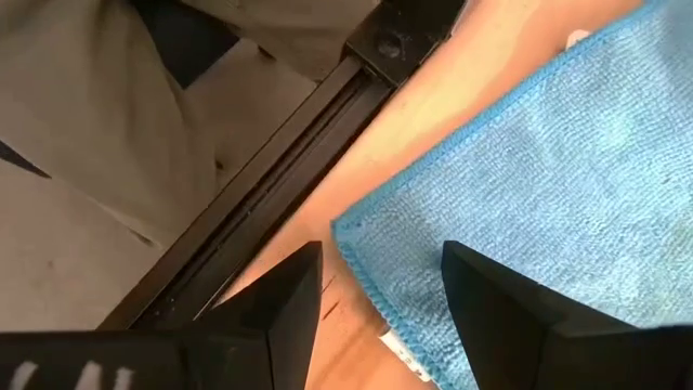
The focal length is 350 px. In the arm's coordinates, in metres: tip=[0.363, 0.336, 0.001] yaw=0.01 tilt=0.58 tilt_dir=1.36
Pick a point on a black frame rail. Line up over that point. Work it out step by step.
Black frame rail: pixel (271, 185)
Going straight down, the gripper lands at: (386, 256)
Offset right in the image ≈ -0.036 m
Offset up in the image ≈ 0.021 m
Image right, in the arm's axes = (cos(yaw), sin(yaw)) = (cos(0.01), sin(0.01)) = (1.000, 0.010)
Image up, in the arm's axes = (-sin(yaw), cos(yaw)) = (-0.010, 1.000)
Move = offset right · image right + offset up · image up = -0.036 · (1.000, 0.010) + 0.021 · (-0.010, 1.000) = (-0.036, 0.021) m
Target = tip + move = (0.363, 0.336) + (-0.036, 0.021) = (0.327, 0.357) m
Distance to move = √((-0.036)² + 0.021²) = 0.042 m
Lined up before the move (within 0.02 m)? 0.042 ≥ 0.02, so no
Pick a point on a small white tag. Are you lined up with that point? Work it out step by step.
Small white tag: pixel (403, 349)
Going straight down, the gripper lands at: (386, 256)
Offset right in the image ≈ 0.005 m
Offset up in the image ≈ -0.028 m
Image right, in the arm's axes = (cos(yaw), sin(yaw)) = (cos(0.01), sin(0.01)) = (1.000, 0.010)
Image up, in the arm's axes = (-sin(yaw), cos(yaw)) = (-0.010, 1.000)
Move = offset right · image right + offset up · image up = 0.005 · (1.000, 0.010) + (-0.028) · (-0.010, 1.000) = (0.005, -0.028) m
Target = tip + move = (0.363, 0.336) + (0.005, -0.028) = (0.368, 0.308) m
Distance to move = √(0.005² + (-0.028)²) = 0.028 m
Lined up (within 0.02 m)? 0.028 ≥ 0.02, so no
